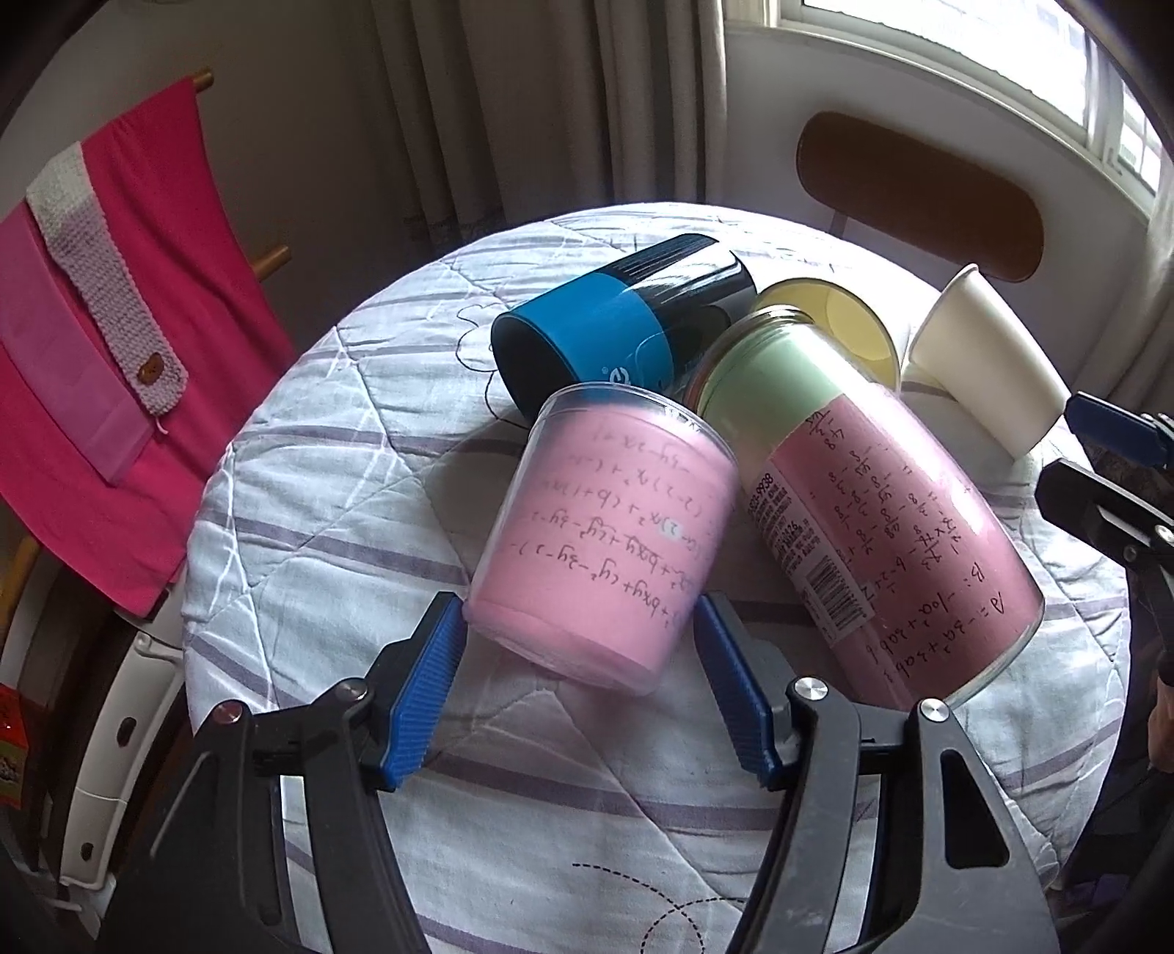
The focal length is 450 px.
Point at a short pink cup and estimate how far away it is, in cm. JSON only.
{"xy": [605, 538], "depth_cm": 10.0}
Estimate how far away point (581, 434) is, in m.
0.114
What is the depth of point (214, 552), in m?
0.175
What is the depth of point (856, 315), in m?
0.132
